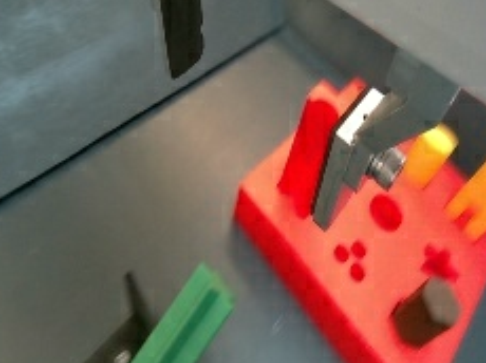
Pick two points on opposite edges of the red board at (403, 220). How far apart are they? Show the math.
Physical size ≈ 24.2 cm
Endpoints: (307, 309), (457, 172)
Apparent size = √((457 - 307)² + (309 - 172)²) = 203 px
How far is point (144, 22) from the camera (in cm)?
43.5
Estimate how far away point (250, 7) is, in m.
0.535
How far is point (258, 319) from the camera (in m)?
0.342
